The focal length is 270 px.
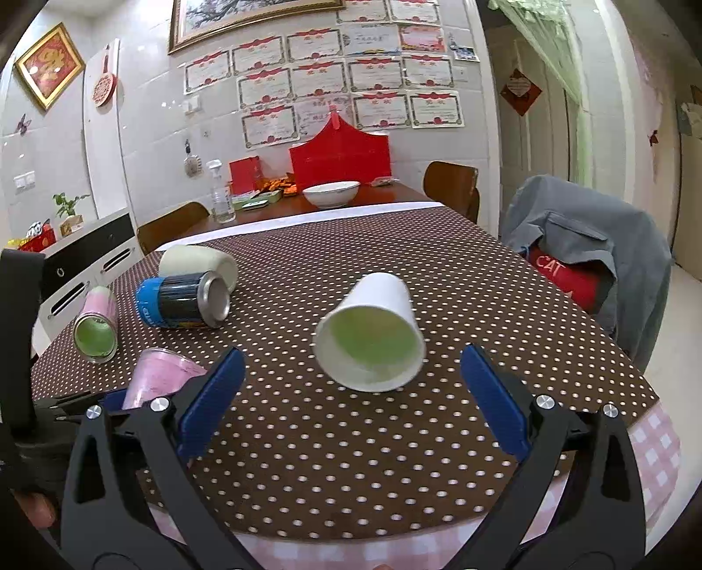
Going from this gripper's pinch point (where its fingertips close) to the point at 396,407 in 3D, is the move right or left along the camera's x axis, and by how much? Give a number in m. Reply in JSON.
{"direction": "right", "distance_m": 0.030}

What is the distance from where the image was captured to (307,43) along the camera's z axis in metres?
0.964

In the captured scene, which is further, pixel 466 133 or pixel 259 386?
pixel 466 133

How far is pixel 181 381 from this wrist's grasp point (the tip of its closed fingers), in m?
0.112

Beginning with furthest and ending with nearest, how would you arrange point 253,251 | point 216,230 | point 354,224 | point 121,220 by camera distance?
point 121,220 → point 216,230 → point 354,224 → point 253,251

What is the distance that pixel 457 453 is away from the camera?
5.07 inches

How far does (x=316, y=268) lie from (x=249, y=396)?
0.758 feet

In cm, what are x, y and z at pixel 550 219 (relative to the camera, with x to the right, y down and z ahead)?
(47.0, -12.2, 50.8)

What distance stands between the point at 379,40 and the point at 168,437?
152.0 cm

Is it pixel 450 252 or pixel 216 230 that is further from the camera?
pixel 216 230

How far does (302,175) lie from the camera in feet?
3.592

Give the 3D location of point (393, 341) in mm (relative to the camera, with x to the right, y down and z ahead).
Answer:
(31, 53, 198)

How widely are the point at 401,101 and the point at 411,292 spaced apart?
1201mm

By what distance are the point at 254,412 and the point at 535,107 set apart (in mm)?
2431

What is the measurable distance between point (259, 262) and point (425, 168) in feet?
3.636

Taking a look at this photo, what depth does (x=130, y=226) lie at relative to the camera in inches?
48.03

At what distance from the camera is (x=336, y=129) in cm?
98.4

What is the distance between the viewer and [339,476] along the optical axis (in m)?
0.127

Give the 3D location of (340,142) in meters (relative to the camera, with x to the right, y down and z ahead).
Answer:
(-0.047, -0.522, 1.017)

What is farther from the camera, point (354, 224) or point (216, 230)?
point (216, 230)

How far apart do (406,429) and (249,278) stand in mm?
322

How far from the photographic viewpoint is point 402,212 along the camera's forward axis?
613 mm

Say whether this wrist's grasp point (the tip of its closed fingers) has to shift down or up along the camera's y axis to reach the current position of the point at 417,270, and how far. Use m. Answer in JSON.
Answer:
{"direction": "up", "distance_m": 0.037}

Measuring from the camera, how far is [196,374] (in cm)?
14.3

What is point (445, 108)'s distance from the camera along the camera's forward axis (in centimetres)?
114.9

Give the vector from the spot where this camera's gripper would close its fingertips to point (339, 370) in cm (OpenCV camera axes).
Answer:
(-1.0, 3.8, 6.4)

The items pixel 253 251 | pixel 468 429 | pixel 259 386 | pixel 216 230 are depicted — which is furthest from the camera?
pixel 216 230
